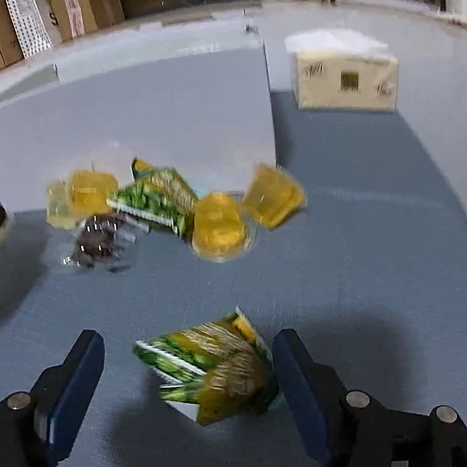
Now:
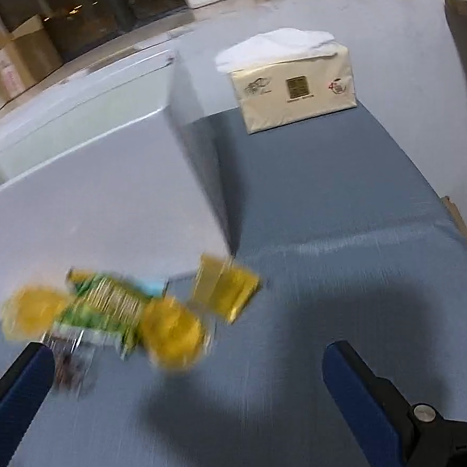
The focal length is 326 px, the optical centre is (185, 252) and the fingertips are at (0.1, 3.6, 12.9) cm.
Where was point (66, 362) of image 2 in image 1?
[109, 239]
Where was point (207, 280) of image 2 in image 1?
[262, 185]
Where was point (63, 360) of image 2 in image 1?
[106, 237]
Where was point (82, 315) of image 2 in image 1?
[140, 196]
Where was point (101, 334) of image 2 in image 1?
[153, 217]
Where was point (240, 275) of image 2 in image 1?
[290, 187]
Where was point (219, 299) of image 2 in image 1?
[267, 206]
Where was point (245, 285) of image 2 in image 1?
[292, 197]
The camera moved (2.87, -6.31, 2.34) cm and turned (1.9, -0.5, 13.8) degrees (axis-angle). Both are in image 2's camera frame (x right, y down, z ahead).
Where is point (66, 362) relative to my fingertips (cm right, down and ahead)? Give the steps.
Same point in image 1: (109, 239)
Lens distortion: too large to triangulate
Estimated depth ≈ 20.7 cm
Right of the camera ≈ -8.2 cm
Down from the camera ≈ 7.7 cm
Offset = (right, down, depth) - fingertips = (-8.2, 7.7, 20.7) - (0.1, 3.6, 12.9) = (-8.3, 4.1, 7.8) cm
Between the fingers? no
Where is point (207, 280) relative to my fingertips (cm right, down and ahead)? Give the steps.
Same point in image 1: (262, 185)
Lens distortion: small
With the camera's turn undone = (262, 185) rotated by (-1.9, 0.5, -13.8) degrees = (248, 179)
Shift in y = 179 - 280 = -101 px
Pixels from centre = 179 - 252 = -73 px
Depth = (focal length · move down - pixels from centre · move ahead) / shift = (326 · (-6.31) - (-73) · 2.34) / (-101) = (-2057.06 - (-170.82)) / (-101) = -1886.24 / (-101) = 18.7 cm
Right of the camera = (x - centre x) · depth / focal length = (207 - 185) · 18.7 / 326 = 1.3 cm
Down from the camera = (y - centre y) · depth / focal length = (280 - 252) · 18.7 / 326 = 1.6 cm
Offset = (right, down, depth) - fingertips = (1.3, 1.6, 18.7) - (0.1, 3.6, 12.9) = (1.2, -2.0, 5.8) cm
Between the fingers? no
